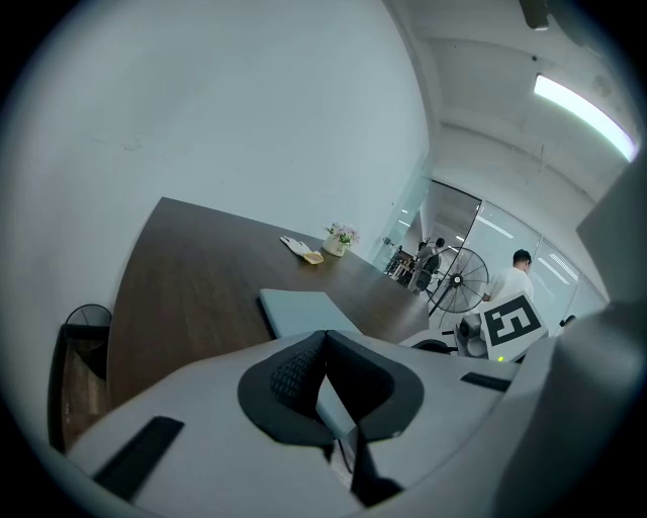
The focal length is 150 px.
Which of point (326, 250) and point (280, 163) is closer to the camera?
point (280, 163)

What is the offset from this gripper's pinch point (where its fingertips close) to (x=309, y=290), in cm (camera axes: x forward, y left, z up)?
(24.0, 4.3, -2.5)

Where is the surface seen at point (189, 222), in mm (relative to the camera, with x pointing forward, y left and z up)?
(337, 375, 98)

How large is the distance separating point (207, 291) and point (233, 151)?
554mm

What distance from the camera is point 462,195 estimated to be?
2.095 meters

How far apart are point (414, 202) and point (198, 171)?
2.626m

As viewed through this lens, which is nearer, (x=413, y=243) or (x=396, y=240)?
(x=396, y=240)

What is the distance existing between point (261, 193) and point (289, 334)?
0.633 m

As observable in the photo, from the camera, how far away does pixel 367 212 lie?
4.492ft

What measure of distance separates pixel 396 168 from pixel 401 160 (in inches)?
5.35

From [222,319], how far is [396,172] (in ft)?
5.947

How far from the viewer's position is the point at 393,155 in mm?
1220

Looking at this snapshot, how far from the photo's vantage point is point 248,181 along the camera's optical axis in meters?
0.562

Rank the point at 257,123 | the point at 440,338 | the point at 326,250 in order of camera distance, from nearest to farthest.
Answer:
the point at 440,338, the point at 257,123, the point at 326,250

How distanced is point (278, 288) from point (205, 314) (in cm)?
14.9

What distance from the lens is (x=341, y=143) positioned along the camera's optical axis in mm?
777

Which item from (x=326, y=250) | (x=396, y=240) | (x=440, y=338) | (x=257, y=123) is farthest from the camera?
(x=396, y=240)

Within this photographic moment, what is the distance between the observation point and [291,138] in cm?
58.3

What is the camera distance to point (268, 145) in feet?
1.762

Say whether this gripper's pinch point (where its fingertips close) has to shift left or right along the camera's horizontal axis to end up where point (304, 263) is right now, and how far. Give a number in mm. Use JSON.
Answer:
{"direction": "left", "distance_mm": 73}

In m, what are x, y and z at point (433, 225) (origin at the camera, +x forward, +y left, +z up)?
(3.206, -2.616, 0.780)

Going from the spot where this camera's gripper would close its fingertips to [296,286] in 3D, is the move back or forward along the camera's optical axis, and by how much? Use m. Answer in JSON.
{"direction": "forward", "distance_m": 0.227}

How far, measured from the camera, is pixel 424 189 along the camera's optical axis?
2211mm

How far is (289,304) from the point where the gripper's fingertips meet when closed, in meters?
0.160

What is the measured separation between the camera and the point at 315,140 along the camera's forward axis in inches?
26.19

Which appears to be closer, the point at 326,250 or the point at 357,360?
the point at 357,360

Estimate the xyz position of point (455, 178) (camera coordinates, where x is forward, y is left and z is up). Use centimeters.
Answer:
(204.2, -231.5, 140.0)
